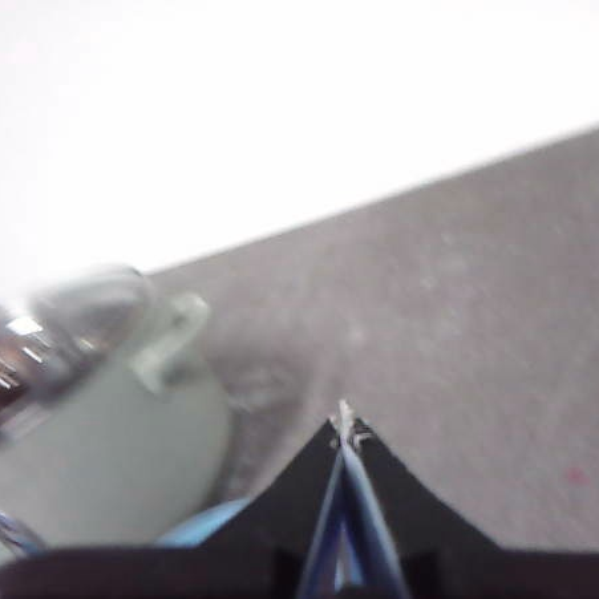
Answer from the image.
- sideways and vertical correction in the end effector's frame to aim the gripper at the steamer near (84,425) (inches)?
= 5.4 to the left, then 3.8 down
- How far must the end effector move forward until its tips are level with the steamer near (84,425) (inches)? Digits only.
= 6.3
